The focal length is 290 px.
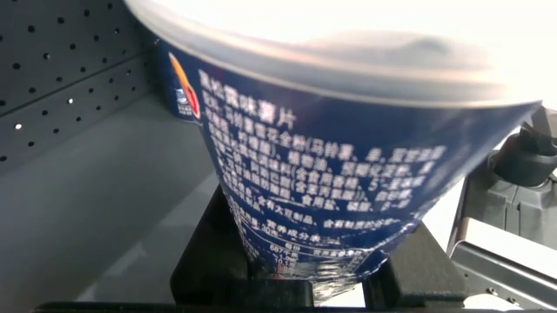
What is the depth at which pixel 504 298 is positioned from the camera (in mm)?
405

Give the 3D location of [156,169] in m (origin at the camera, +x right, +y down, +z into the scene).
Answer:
(-0.127, 0.011, 0.292)

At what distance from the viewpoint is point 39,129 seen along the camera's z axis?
0.924ft

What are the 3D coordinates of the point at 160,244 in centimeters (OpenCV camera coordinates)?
(-9.6, 6.9, 22.7)

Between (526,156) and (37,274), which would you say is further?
(526,156)

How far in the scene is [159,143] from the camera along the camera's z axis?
32.2 centimetres

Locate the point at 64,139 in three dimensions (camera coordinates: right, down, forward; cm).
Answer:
(-23.6, -2.1, 30.8)

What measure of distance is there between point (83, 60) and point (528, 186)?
0.692 meters

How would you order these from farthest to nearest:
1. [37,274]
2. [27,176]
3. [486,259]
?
[486,259] → [27,176] → [37,274]

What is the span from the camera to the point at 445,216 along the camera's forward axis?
492mm

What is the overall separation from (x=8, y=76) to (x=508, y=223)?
664mm

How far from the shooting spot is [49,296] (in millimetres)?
187

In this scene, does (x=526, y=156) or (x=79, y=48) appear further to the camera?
(x=526, y=156)

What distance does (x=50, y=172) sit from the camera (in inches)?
10.90

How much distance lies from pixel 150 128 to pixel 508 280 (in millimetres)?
535

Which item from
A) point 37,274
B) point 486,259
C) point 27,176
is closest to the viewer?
point 37,274

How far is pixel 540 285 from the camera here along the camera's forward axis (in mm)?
390

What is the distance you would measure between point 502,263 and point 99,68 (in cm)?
58.9

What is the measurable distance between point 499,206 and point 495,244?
0.085 meters

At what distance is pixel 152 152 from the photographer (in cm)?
31.1

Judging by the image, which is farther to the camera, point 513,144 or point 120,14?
point 513,144

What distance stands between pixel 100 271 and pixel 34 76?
0.194 meters

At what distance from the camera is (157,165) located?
29.7 centimetres
